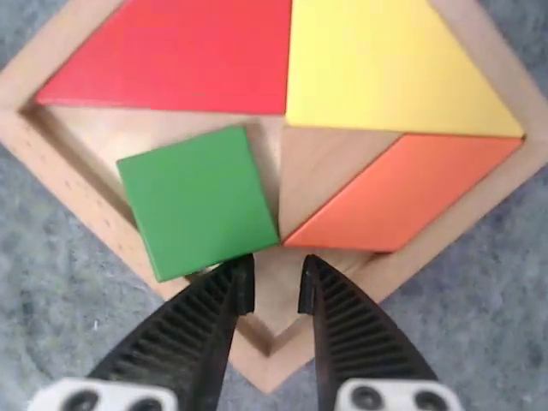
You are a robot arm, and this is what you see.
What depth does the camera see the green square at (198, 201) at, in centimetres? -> About 11.9 cm from the camera.
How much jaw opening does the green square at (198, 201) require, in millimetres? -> Around 40 mm across.
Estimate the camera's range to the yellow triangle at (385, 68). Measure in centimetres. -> Estimated at 11.8 cm.
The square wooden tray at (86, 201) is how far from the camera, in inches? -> Somewhere near 4.9 in.
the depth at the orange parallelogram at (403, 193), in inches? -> Depth: 4.9 in.
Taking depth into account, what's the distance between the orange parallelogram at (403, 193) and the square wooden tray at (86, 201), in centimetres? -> It's about 10.1 cm.
